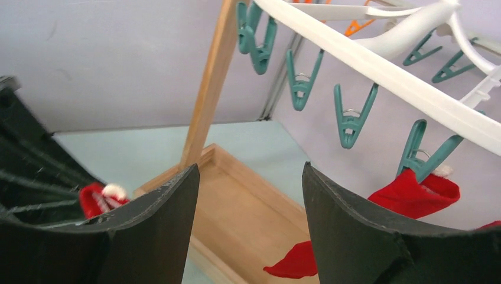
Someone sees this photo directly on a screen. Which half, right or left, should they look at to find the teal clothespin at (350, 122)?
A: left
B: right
B
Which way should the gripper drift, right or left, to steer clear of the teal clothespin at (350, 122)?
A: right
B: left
B
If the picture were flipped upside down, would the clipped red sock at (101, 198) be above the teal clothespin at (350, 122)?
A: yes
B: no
A
